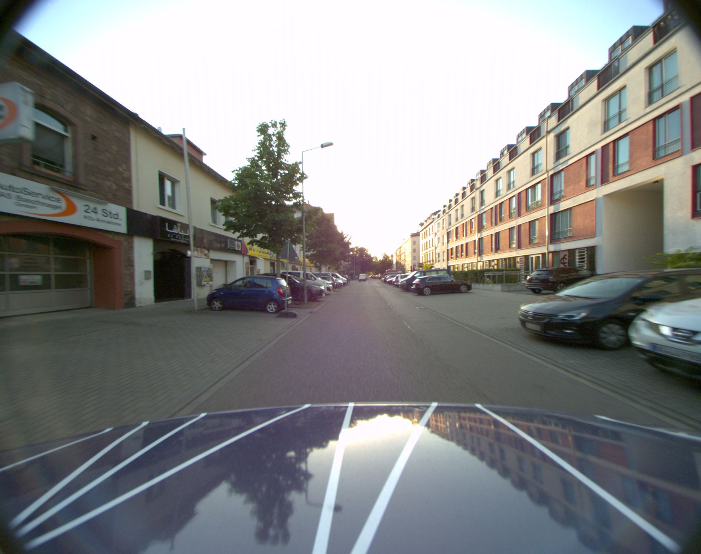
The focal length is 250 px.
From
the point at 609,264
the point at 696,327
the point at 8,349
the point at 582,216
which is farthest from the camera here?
the point at 582,216

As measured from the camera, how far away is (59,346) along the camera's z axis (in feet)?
17.8

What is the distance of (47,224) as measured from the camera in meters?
7.22

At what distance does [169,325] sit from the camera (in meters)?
7.78

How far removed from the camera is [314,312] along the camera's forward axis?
38.4 ft

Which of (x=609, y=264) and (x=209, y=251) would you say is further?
(x=609, y=264)

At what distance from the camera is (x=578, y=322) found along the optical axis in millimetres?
4687

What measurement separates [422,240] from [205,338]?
7456cm

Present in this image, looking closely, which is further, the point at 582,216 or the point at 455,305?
the point at 582,216

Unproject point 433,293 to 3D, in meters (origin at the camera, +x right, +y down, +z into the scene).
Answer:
(5.97, 1.00, 17.96)

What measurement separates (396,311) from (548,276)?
9.82 metres

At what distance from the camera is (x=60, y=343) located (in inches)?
220

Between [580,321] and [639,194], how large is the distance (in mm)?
22143

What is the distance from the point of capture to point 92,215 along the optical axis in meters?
8.38

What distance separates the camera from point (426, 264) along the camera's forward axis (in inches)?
2726

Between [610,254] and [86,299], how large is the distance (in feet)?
97.6

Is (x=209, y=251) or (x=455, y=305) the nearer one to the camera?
(x=455, y=305)

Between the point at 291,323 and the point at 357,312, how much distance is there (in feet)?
10.8

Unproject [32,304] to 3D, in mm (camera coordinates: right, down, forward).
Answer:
(-10074, 794, 7763)

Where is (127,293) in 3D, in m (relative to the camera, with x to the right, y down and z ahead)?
(-8.90, 0.53, 9.78)

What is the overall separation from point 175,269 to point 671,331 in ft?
55.7

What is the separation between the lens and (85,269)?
30.8 ft

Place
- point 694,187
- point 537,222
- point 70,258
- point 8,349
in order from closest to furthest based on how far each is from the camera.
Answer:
point 8,349, point 70,258, point 694,187, point 537,222
